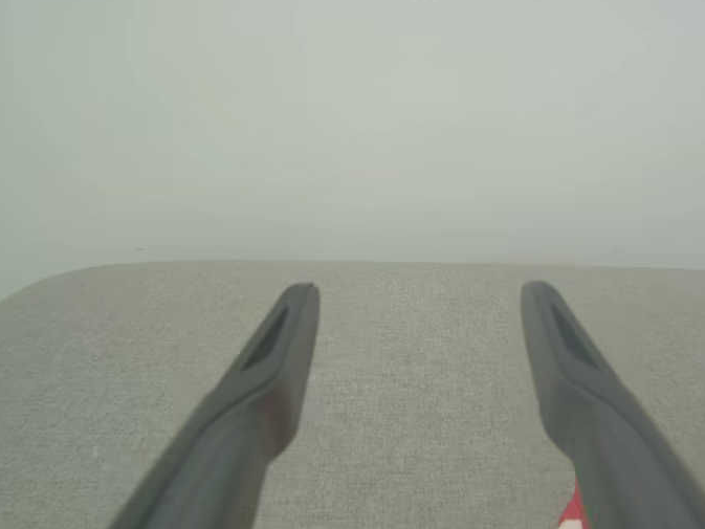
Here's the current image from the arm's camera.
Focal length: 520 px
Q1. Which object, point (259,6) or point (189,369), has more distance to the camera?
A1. I'd go with point (259,6).

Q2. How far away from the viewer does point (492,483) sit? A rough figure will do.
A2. Its depth is about 260 mm.

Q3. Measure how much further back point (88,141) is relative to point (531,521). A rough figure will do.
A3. The gap is 450 mm.

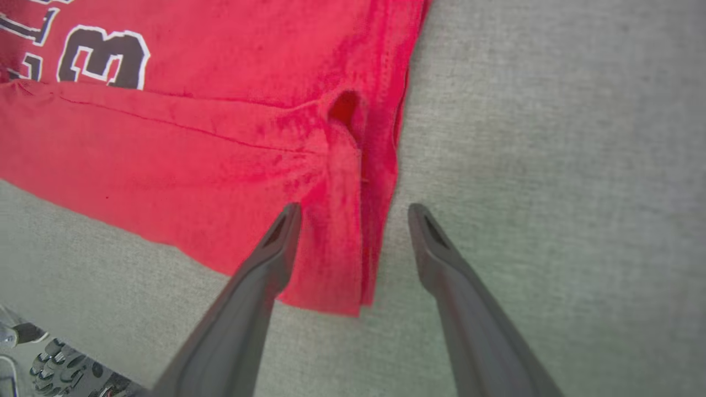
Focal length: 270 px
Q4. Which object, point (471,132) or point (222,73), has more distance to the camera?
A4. I'd go with point (222,73).

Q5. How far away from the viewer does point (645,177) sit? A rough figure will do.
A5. Its depth is about 95 mm.

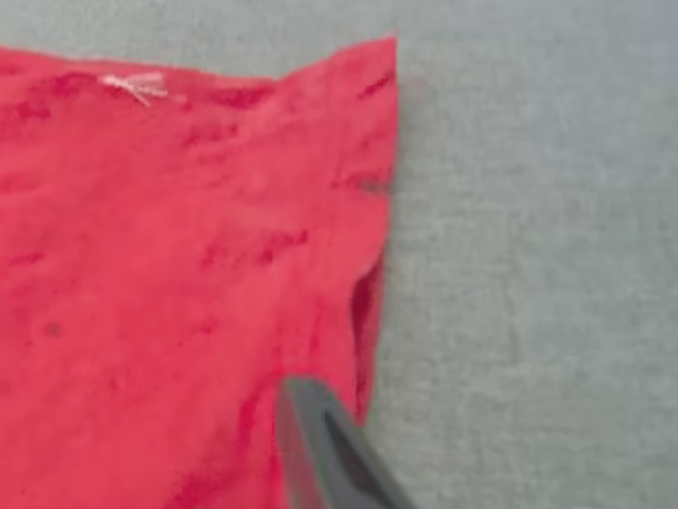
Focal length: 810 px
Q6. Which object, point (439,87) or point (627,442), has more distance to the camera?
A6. I'd go with point (439,87).

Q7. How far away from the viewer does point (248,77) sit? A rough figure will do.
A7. Its depth is about 253 mm.

